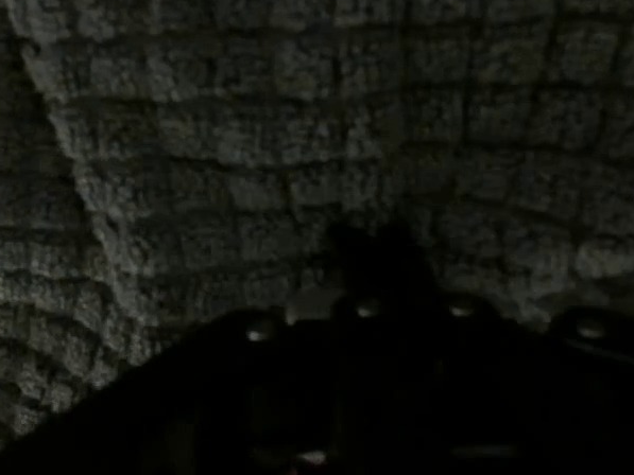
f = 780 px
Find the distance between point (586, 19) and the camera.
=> Roughly 5.1in.
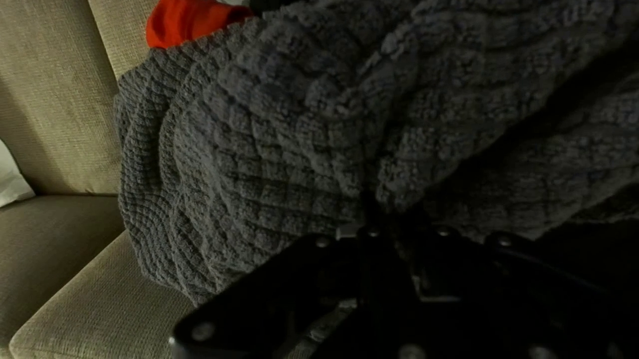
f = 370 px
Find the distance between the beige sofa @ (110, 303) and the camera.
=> Roughly 21.9in.
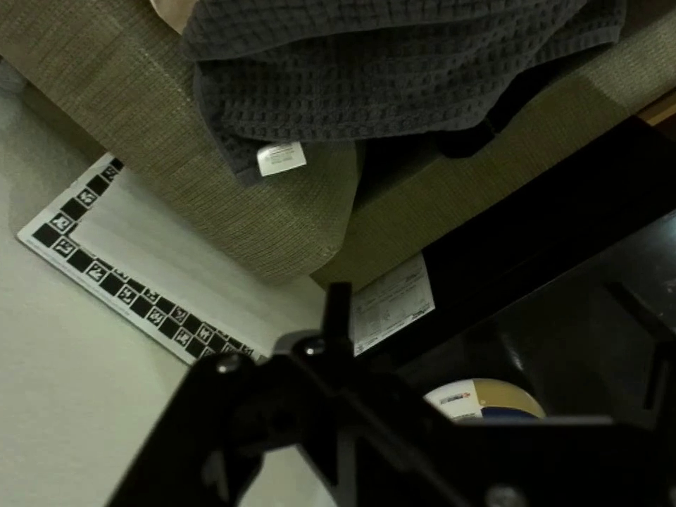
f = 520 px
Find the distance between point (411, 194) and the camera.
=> Roughly 27.3in.
